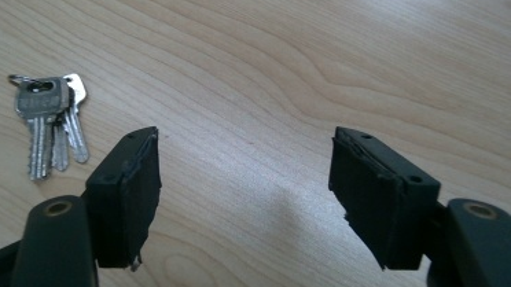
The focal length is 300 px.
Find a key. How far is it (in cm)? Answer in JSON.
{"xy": [43, 99], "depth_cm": 14.9}
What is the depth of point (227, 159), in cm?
14.8
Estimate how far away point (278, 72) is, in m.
0.166
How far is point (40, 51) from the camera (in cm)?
17.4
